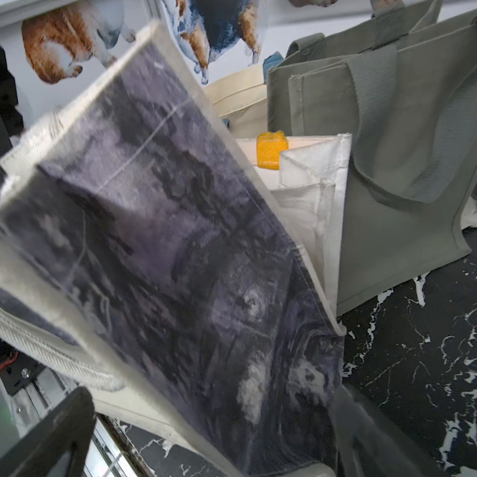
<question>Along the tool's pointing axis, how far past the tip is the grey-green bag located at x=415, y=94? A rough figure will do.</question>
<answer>approximately 24 centimeters</answer>
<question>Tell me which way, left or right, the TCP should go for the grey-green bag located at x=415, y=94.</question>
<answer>right</answer>
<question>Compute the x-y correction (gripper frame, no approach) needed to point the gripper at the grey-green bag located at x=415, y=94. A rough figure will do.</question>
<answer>20 centimeters to the right, then 9 centimeters up</answer>
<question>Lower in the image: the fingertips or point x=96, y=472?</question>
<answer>point x=96, y=472</answer>
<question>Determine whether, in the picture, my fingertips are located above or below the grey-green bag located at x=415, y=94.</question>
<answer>below</answer>
